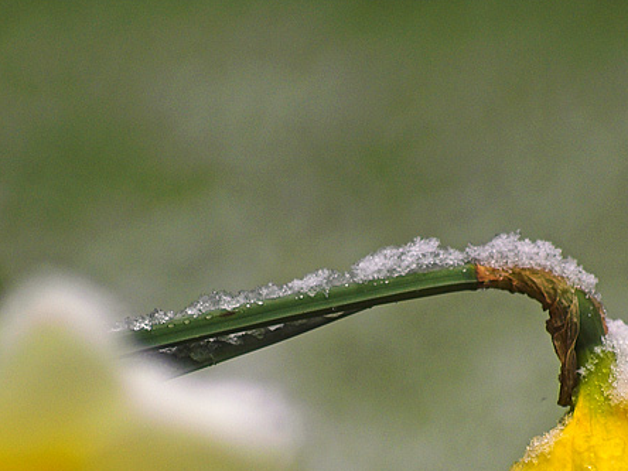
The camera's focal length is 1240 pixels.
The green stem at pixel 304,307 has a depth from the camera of 22.0cm.
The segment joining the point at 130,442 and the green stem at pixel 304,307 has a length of 8.1cm.
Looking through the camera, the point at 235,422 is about 14.3cm away.
